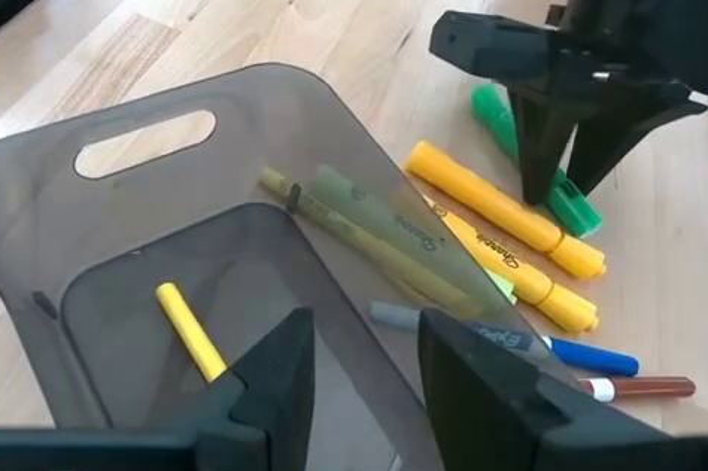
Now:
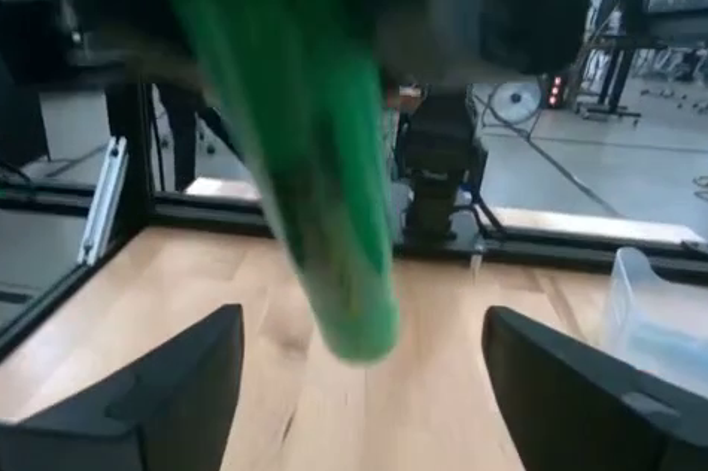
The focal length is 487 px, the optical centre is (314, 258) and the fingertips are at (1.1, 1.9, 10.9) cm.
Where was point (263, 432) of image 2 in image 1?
[383, 36]
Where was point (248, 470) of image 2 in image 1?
[365, 60]
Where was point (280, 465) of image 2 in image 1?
[394, 66]
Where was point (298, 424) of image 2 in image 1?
[413, 42]
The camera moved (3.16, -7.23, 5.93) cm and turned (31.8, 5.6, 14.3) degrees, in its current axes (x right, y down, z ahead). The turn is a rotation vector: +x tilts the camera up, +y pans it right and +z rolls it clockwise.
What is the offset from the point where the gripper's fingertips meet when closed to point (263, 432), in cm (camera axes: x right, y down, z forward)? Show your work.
Match in image 1: (383, 36)
Lens distortion: small
Corrected for the turn = (383, 36) rotated by (-31.8, -5.6, -14.3) degrees = (311, 315)
Shift in y = 315 − 432 = -117 px
Pixels from centre = 315 − 258 = 57 px
Depth = (focal length × move down − pixels from centre × move ahead) ÷ shift = (487 × (-7.23) − 57 × 5.93) ÷ (-117) = (-3521.01 − 338.01) ÷ (-117) = -3859.02 ÷ (-117) = 33.0 cm
Right of the camera = (x − centre x) × depth ÷ focal length = (263 − 314) × 33.0 ÷ 487 = -3.5 cm
Down from the camera = (y − centre y) × depth ÷ focal length = (432 − 258) × 33.0 ÷ 487 = 11.8 cm
Offset = (right, down, depth) − fingertips = (-3.5, 11.8, 33.0) − (1.1, 1.9, 10.9) = (-4.6, 9.9, 22.1) cm
Between the fingers? no
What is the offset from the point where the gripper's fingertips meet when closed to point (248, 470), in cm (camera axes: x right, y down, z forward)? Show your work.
Match in image 1: (365, 60)
Lens distortion: small
Corrected for the turn = (365, 60) rotated by (-31.8, -5.6, -14.3) degrees = (301, 339)
Shift in y = 339 − 470 = -131 px
Pixels from centre = 339 − 258 = 81 px
Depth = (focal length × move down − pixels from centre × move ahead) ÷ shift = (487 × (-7.23) − 81 × 5.93) ÷ (-131) = (-3521.01 − 480.33) ÷ (-131) = -4001.34 ÷ (-131) = 30.5 cm
Right of the camera = (x − centre x) × depth ÷ focal length = (248 − 314) × 30.5 ÷ 487 = -4.1 cm
Down from the camera = (y − centre y) × depth ÷ focal length = (470 − 258) × 30.5 ÷ 487 = 13.3 cm
Offset = (right, down, depth) − fingertips = (-4.1, 13.3, 30.5) − (1.1, 1.9, 10.9) = (-5.2, 11.4, 19.6) cm
Between the fingers? no
